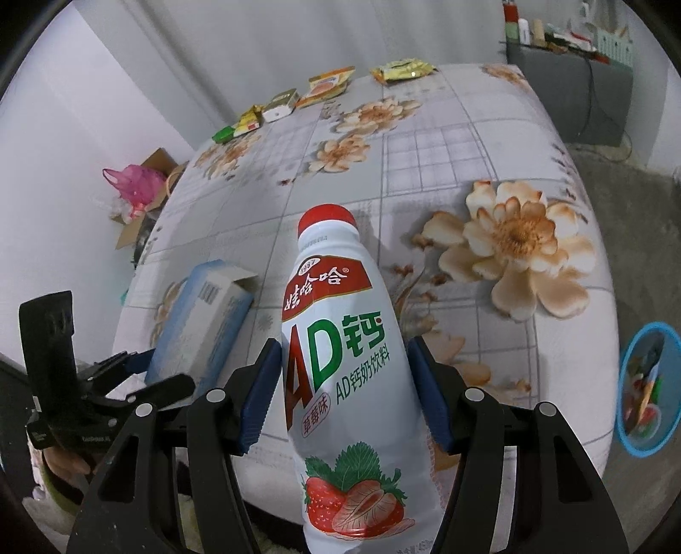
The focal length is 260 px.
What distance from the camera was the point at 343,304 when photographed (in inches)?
3.99

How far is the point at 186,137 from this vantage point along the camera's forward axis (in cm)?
91.9

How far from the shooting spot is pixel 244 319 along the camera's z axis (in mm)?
184

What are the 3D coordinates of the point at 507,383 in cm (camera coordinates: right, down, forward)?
(7.4, 4.7, 10.0)

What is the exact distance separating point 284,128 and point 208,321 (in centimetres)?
29.8

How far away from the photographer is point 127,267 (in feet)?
2.909

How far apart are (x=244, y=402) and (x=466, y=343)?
0.332 feet

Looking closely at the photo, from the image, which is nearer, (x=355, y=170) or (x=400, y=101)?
(x=355, y=170)

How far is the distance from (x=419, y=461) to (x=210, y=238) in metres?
0.272

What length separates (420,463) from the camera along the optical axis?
0.247ft

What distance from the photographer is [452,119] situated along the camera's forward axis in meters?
0.207

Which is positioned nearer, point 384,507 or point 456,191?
point 384,507

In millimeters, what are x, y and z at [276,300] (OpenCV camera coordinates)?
(-48, 12, 175)

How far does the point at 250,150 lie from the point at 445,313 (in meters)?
0.356

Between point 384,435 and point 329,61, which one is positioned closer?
point 384,435

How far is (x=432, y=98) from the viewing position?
23.9 cm

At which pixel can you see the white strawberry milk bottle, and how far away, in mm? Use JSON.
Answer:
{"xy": [341, 362], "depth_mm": 90}

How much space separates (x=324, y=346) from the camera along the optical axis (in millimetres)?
94

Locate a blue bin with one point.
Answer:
(647, 388)
